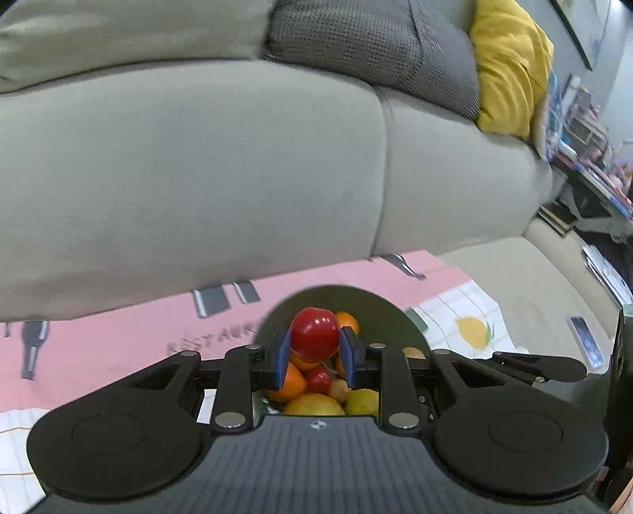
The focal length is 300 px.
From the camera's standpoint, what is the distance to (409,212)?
479 mm

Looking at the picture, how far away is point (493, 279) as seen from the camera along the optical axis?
53.8 centimetres

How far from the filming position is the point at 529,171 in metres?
0.666

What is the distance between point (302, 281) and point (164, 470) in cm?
35.9

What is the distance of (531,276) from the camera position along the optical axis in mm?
586

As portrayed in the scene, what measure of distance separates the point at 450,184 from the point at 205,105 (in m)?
0.442

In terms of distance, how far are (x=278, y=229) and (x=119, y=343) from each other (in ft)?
0.780

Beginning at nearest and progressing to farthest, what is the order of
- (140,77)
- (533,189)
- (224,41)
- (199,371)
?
1. (199,371)
2. (140,77)
3. (224,41)
4. (533,189)

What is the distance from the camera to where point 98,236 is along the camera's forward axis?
0.833ft

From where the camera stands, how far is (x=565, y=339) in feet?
1.456

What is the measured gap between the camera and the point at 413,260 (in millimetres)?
493

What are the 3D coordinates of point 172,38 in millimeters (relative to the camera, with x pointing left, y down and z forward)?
(161, -249, 231)

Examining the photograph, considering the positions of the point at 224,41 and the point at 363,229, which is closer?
the point at 224,41

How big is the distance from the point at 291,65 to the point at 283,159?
0.440ft

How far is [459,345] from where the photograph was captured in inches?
14.40

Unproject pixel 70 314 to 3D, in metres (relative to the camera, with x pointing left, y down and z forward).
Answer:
(0.300, 0.065, 0.263)

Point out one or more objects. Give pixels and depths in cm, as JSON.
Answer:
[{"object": "red fruit", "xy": [315, 335], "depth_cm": 12.9}]

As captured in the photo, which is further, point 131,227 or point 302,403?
point 131,227
